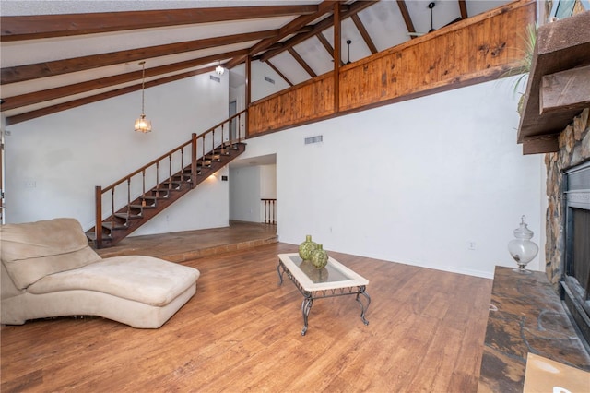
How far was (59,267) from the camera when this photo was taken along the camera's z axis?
241cm

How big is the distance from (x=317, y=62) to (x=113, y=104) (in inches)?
215

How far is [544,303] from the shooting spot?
1677 millimetres

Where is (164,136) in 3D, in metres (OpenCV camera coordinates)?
(-3.34, -1.54, 6.35)

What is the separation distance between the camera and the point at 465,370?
1689 millimetres

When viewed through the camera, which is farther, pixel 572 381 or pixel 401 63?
pixel 401 63

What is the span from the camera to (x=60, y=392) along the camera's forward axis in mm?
1493

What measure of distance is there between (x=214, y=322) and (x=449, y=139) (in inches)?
156

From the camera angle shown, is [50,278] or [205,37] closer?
[50,278]

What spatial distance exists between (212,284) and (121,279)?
46.0 inches

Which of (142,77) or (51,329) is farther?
(142,77)

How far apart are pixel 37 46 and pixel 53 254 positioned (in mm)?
2202

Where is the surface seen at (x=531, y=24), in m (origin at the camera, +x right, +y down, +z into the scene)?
(2.92, -2.13, 3.07)

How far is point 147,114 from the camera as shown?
6.03 metres

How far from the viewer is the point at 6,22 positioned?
2018 mm

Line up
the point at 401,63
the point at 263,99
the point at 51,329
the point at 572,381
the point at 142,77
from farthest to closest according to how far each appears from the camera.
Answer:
1. the point at 263,99
2. the point at 142,77
3. the point at 401,63
4. the point at 51,329
5. the point at 572,381

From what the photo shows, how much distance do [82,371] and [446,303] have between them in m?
3.24

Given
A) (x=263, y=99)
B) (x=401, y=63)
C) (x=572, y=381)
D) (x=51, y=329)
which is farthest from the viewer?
(x=263, y=99)

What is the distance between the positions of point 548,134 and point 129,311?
3.74m

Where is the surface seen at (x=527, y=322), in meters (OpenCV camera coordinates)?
(1.34, 0.73, 1.43)

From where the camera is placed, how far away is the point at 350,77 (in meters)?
4.83

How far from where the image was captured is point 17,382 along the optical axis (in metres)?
1.58

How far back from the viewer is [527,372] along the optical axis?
100 centimetres
